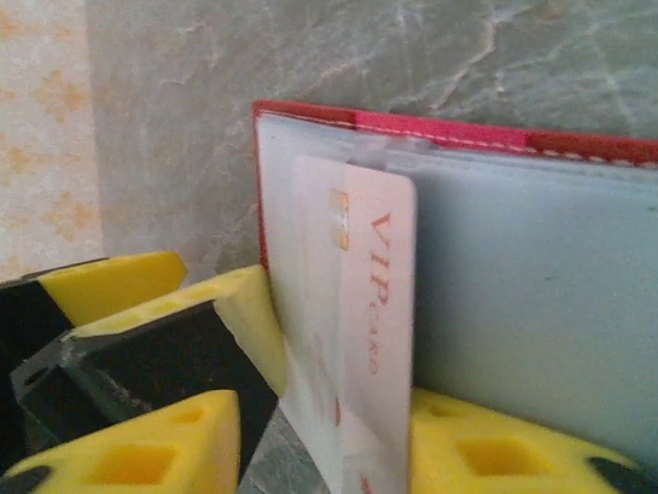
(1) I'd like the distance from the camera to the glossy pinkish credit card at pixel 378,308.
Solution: 87 millimetres
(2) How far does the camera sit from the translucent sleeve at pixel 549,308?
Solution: 71 millimetres
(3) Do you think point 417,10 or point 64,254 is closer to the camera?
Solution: point 417,10
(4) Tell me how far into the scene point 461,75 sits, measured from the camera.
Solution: 90 millimetres
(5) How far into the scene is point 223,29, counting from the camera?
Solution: 183 millimetres
